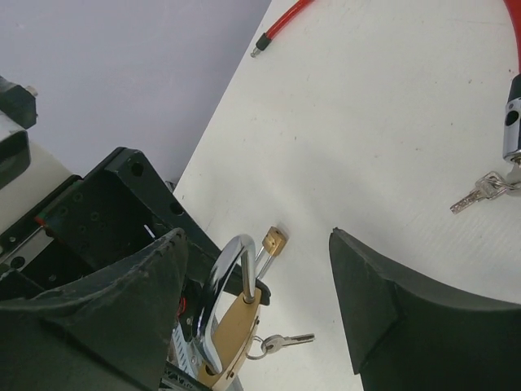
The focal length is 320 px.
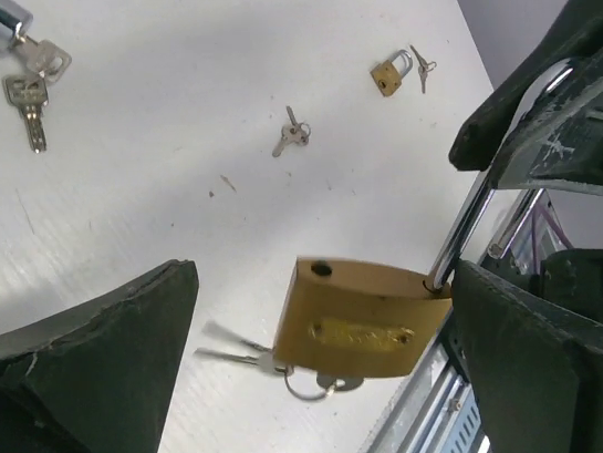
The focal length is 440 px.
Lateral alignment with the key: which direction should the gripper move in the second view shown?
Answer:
Left
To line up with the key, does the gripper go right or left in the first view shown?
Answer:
Right
